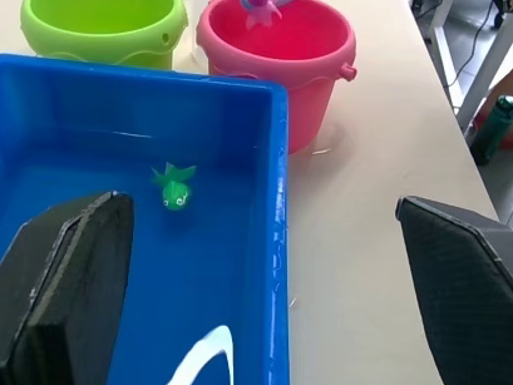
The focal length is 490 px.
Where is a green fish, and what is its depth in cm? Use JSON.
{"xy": [177, 192], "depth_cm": 30.9}
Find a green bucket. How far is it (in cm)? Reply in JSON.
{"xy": [99, 15], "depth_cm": 39.1}
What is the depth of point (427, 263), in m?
0.086
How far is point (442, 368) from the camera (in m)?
0.080
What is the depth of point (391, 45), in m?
0.519
